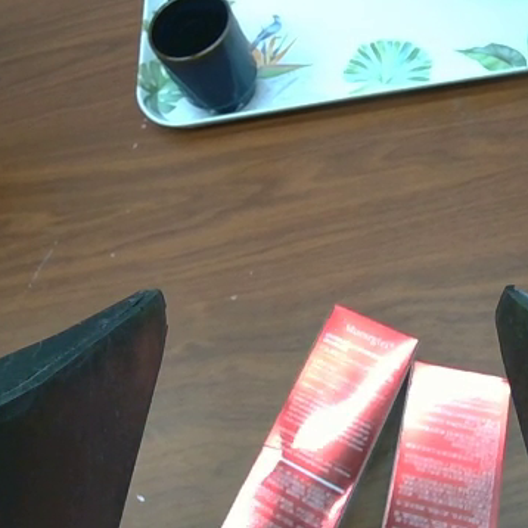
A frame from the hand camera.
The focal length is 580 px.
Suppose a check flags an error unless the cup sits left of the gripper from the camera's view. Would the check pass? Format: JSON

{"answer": "yes"}

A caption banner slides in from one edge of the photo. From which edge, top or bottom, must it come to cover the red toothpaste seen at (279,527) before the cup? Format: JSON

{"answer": "bottom"}

